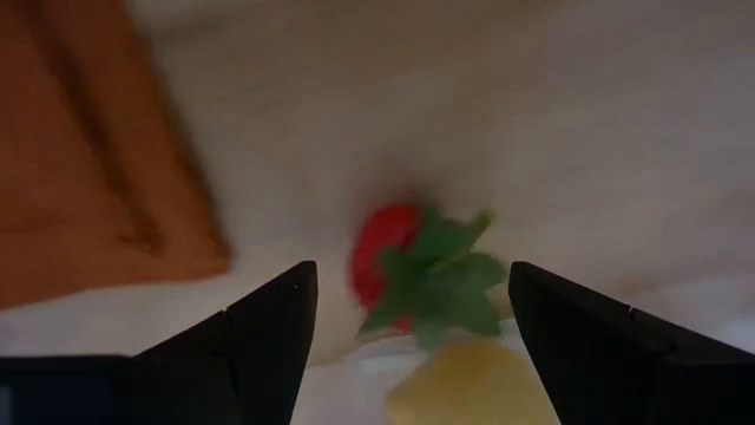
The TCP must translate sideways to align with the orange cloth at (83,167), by 7.7 centimetres to the left.
